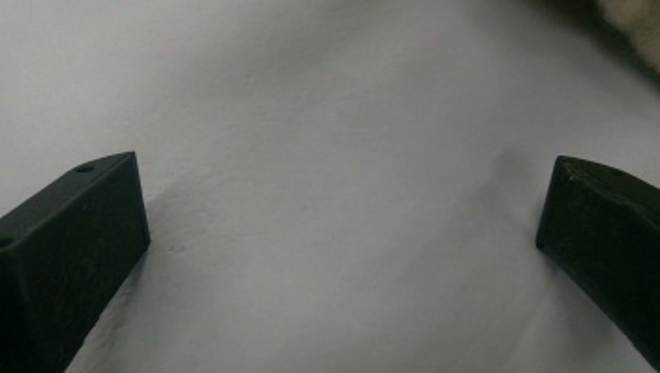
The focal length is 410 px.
**How far is the spot at (509, 212) from me, looking through this camera? Reply in plain English.**
The spot at (509, 212) is at a depth of 10.4cm.

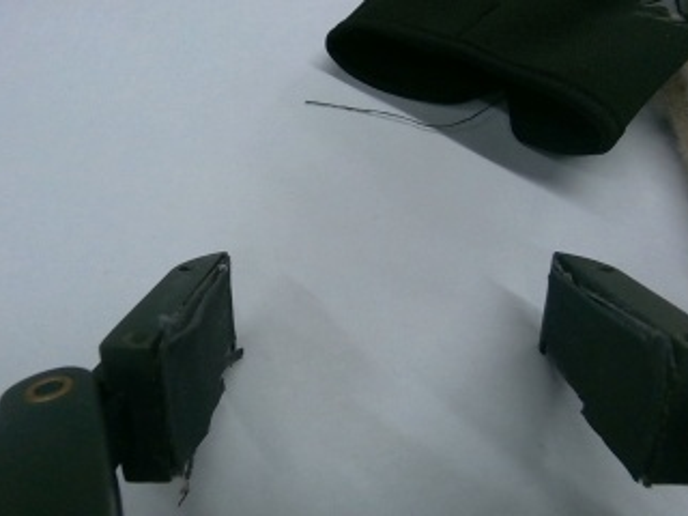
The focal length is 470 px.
**How far is the spot at (643, 241) from me, looking through this camera? Reply in plain English.**
The spot at (643, 241) is at a depth of 11.9cm.

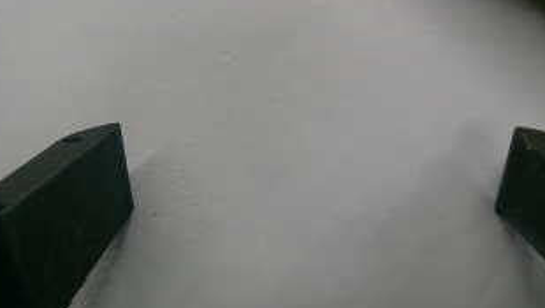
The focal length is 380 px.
**How far is the spot at (501, 115) from me, looking through this camera? Reply in plain English.**
The spot at (501, 115) is at a depth of 10.8cm.

